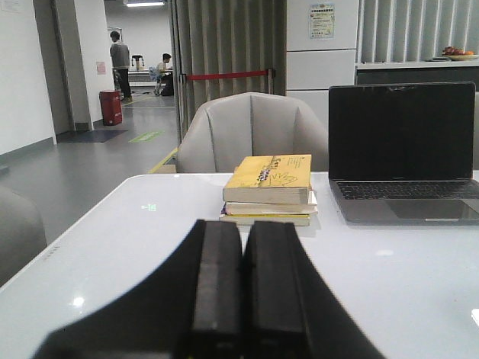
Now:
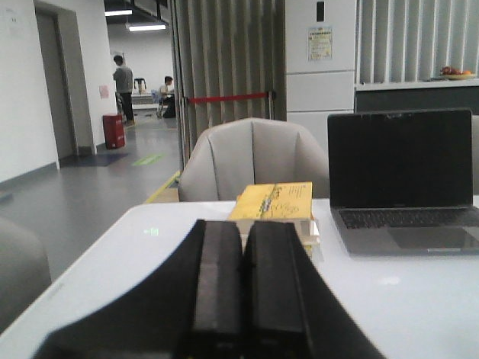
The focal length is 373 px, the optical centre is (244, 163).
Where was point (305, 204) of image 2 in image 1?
[304, 174]
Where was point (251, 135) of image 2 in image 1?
[250, 108]
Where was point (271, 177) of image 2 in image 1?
[269, 149]
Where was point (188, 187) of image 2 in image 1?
[186, 159]
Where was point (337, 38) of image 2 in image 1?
[339, 16]
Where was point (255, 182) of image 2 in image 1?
[253, 154]
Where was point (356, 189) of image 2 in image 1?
[355, 161]
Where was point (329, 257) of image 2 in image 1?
[327, 225]
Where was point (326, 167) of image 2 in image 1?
[326, 141]
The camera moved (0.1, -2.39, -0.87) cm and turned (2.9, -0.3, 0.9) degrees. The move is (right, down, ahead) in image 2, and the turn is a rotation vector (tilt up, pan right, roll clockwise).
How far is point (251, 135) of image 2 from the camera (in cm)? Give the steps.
In image 1: (250, 108)
Lens distortion: small
With the camera's turn undone = (250, 108) rotated by (-2.9, 0.3, -0.9) degrees = (251, 127)
Disparity in y = 127 - 135 = -8 px, too small to triangulate
Depth ~ 120.7 cm
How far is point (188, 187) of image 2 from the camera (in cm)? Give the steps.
In image 1: (186, 159)
Lens distortion: small
With the camera's turn undone = (186, 159) rotated by (-2.9, 0.3, -0.9) degrees = (188, 179)
Disparity in y = 179 - 187 = -8 px, too small to triangulate
Depth ~ 108.6 cm
